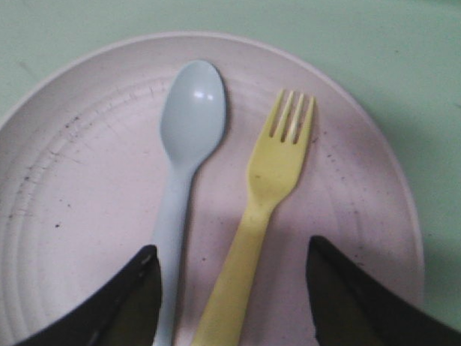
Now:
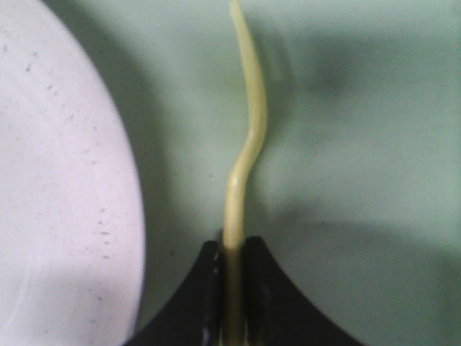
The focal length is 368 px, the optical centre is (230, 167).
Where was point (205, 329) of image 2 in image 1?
on the gripper
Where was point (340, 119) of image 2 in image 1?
out of view
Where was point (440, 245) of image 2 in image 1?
out of view
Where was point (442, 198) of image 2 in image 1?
out of view
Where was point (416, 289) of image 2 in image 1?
out of view
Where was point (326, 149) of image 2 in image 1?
out of view
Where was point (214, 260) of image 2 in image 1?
on the gripper
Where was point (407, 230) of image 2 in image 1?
out of view
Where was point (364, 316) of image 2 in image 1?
out of view
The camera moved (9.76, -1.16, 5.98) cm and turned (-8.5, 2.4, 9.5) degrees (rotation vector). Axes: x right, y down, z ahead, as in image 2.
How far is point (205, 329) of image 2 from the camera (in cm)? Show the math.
Same point in image 1: it moves with the camera, so can't triangulate
Estimated depth ≈ 6.9 cm
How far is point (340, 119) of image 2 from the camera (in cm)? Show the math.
Same point in image 1: out of view, so can't triangulate
Estimated depth ≈ 12.8 cm
